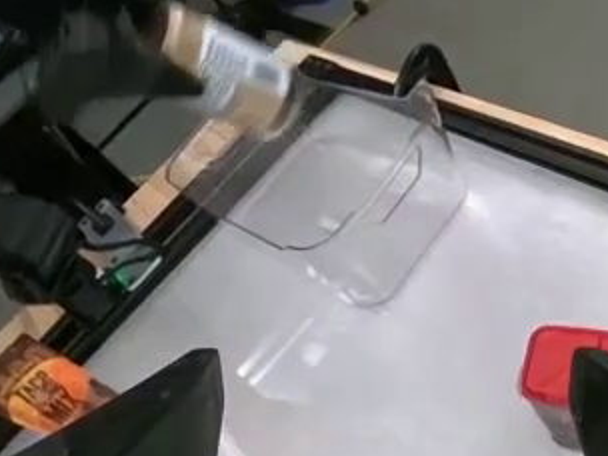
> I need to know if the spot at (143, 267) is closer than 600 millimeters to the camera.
No
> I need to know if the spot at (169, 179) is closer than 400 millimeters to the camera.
No
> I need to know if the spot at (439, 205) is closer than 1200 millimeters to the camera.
Yes
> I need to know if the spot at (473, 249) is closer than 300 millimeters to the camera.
No
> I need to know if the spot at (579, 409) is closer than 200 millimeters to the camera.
Yes
